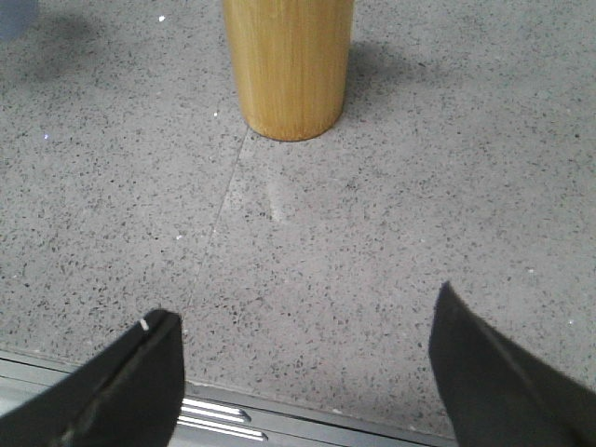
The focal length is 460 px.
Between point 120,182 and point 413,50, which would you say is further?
point 413,50

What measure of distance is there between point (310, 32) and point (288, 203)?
10.8cm

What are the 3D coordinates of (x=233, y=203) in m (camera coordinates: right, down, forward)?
(-0.042, -0.006, 0.310)

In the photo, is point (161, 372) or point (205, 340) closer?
point (161, 372)

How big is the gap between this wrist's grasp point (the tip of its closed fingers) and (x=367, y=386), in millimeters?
148

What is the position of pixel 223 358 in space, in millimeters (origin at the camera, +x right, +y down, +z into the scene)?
(-40, 82, 257)

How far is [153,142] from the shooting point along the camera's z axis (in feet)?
1.114

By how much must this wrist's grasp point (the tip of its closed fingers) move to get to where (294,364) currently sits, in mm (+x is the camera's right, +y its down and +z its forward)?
(-3, 52, 137)

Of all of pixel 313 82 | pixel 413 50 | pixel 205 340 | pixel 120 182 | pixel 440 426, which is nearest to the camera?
pixel 440 426

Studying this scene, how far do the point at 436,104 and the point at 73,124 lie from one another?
0.276m

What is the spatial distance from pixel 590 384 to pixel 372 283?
124 millimetres

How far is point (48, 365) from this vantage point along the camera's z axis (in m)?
0.261

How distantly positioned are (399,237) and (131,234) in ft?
0.568

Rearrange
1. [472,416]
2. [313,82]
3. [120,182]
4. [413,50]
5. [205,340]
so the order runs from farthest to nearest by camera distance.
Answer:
1. [413,50]
2. [120,182]
3. [313,82]
4. [205,340]
5. [472,416]

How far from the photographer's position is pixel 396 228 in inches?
11.67

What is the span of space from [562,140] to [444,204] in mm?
105

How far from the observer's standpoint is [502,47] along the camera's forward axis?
15.04 inches

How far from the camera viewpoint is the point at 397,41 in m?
0.389

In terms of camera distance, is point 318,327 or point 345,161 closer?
point 318,327

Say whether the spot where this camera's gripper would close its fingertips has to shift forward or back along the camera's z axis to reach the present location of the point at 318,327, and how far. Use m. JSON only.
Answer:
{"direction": "forward", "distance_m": 0.148}

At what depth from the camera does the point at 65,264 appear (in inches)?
11.43

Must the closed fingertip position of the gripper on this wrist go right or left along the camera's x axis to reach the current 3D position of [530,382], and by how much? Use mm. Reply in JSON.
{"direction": "right", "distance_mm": 36}

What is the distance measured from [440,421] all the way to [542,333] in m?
0.078

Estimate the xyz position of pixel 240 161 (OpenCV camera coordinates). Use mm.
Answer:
(-39, -37, 329)

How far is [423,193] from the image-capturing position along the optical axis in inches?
12.19

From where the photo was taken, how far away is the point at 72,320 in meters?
0.271

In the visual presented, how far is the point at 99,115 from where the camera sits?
35.6cm
